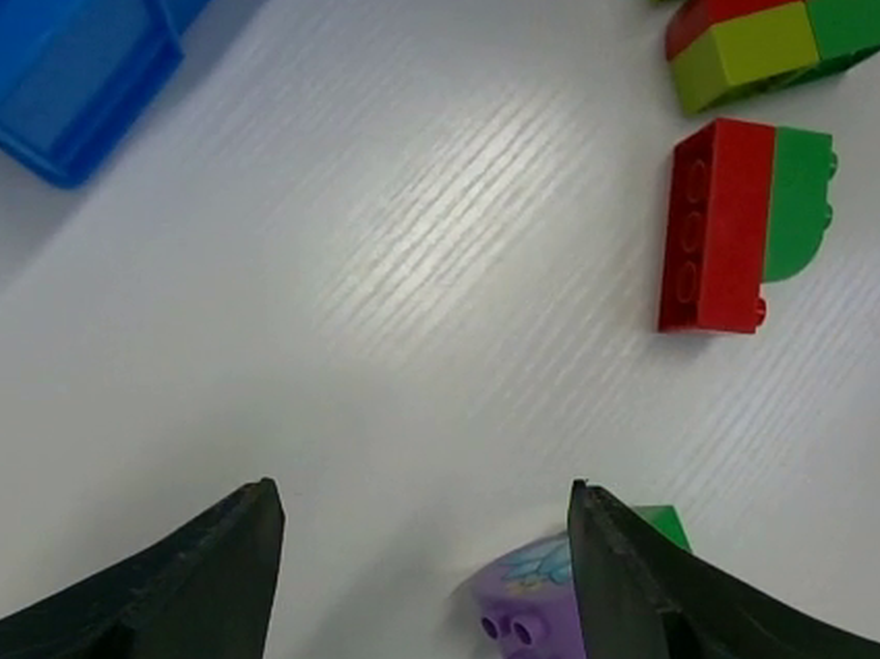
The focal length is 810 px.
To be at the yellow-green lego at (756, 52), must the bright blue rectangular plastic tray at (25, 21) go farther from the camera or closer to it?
farther
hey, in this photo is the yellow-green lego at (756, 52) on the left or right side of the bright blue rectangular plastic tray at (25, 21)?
right
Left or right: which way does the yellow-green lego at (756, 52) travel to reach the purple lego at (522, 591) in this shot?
left
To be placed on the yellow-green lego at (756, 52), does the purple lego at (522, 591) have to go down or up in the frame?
up
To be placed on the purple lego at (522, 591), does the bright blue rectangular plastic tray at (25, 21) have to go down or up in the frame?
down
